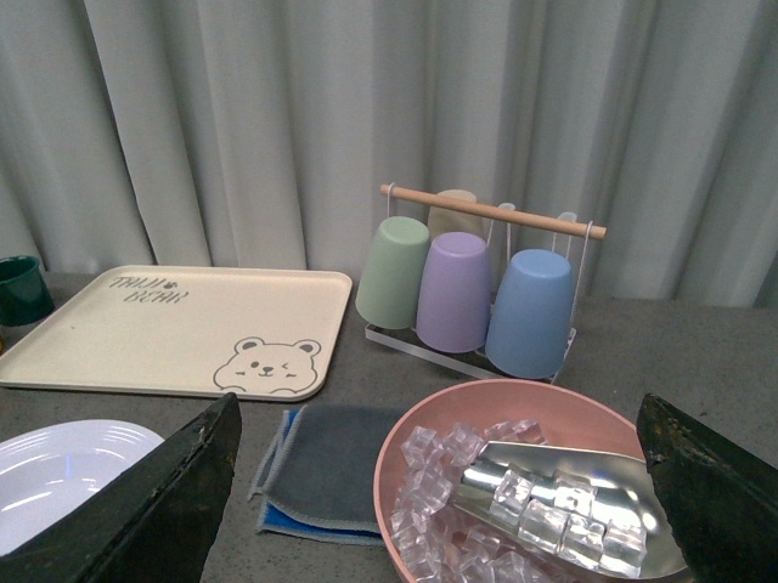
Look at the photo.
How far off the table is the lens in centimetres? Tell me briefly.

It's 35.3 centimeters up.

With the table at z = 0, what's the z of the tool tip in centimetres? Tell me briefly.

The drop is 28.3 centimeters.

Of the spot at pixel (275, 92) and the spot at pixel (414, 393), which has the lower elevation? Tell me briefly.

It's the spot at pixel (414, 393).

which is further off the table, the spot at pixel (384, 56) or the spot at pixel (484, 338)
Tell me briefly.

The spot at pixel (384, 56) is higher.

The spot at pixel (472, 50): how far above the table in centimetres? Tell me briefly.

It's 31.6 centimeters up.

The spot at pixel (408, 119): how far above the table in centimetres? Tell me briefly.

It's 23.8 centimeters up.

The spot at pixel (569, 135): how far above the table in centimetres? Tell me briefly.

Its height is 22.0 centimeters.

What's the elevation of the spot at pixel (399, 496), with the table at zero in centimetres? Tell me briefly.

It's 7.1 centimeters up.

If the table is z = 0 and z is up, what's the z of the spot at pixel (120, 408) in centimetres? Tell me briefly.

It's 0.0 centimeters up.

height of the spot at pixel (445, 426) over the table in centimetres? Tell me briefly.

It's 7.5 centimeters up.

